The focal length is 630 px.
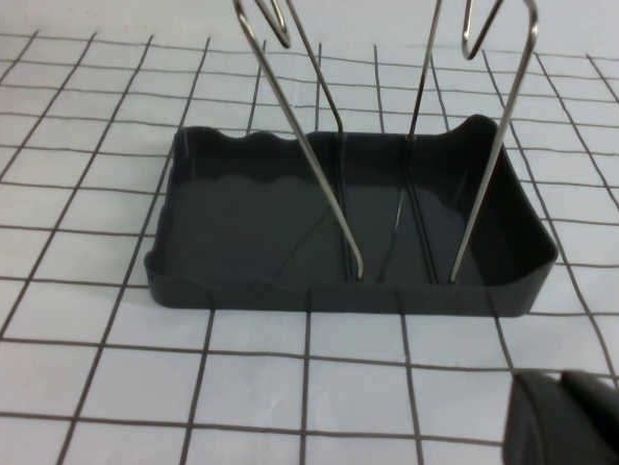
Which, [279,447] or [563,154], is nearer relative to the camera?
[279,447]

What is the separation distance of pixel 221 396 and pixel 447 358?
115 millimetres

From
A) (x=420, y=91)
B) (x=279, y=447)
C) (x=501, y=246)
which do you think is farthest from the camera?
(x=420, y=91)

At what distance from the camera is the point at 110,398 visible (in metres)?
0.29

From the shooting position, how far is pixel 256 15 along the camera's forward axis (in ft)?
1.79

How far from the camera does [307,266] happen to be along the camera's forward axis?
36.4 centimetres

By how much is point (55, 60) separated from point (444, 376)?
1.304 feet

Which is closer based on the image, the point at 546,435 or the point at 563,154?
the point at 546,435

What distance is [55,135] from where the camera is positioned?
1.439 feet

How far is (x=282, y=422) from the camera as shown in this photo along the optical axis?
28.6cm

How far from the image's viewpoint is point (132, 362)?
0.998 feet

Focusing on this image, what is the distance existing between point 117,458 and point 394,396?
0.13m

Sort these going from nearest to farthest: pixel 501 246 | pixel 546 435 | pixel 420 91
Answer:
pixel 546 435 → pixel 501 246 → pixel 420 91

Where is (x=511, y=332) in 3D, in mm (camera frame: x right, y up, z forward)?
(107, -53, 336)

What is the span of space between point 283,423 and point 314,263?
0.354 ft

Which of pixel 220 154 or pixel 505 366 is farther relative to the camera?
pixel 220 154

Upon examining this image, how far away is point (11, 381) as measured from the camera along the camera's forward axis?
292 mm

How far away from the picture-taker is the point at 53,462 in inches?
10.42

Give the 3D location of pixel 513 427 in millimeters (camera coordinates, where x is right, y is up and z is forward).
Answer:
(37, -35, 115)

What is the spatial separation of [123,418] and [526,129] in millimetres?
364

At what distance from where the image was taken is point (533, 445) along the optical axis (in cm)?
9.9

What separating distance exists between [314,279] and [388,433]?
4.01 inches

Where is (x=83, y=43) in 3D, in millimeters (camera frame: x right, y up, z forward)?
(-190, 159, 540)
